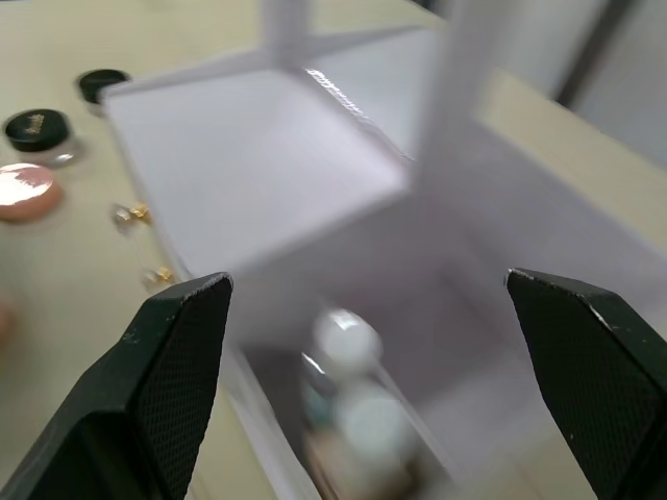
Q1. So how far is pixel <640, 252> from pixel <269, 222>?
(A) 168 mm (B) 103 mm
A1. A

Q2. Looking at this photo, what's the depth of pixel <302, 44>?
(A) 282 mm (B) 170 mm (C) 103 mm (D) 62 mm
A2. A

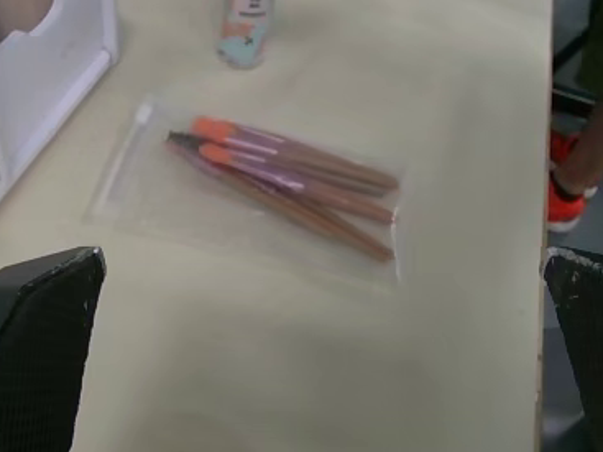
Q3. So how far is pixel <69, 339> from pixel <84, 87>?
(A) 584 mm (B) 1206 mm (C) 283 mm (D) 2489 mm
A3. C

Q4. Looking at this photo, what's the depth of pixel <69, 339>?
(A) 84 mm (B) 26 mm (C) 47 mm (D) 15 mm
A4. A

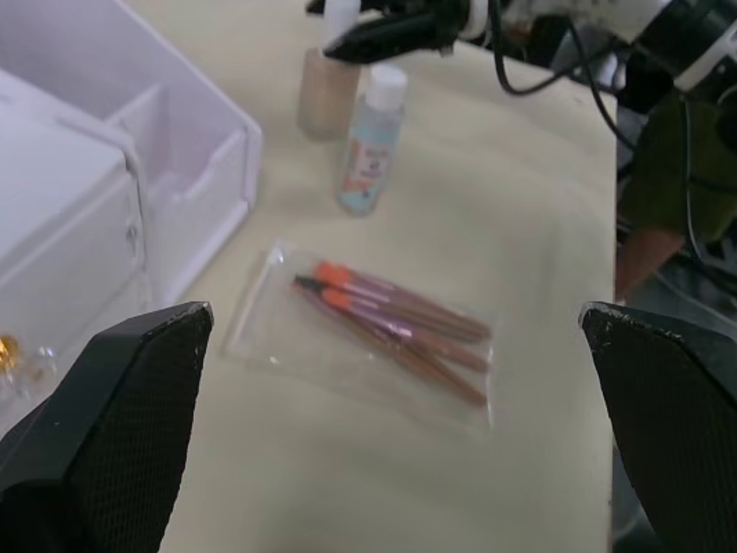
Q5. So how far is pixel <166, 473> from pixel <487, 358>?
(A) 919 mm (B) 146 mm (C) 498 mm (D) 270 mm
A5. D

Q6. Looking at this photo, what's the depth of pixel <487, 358>?
(A) 169 mm (B) 328 mm
A6. B

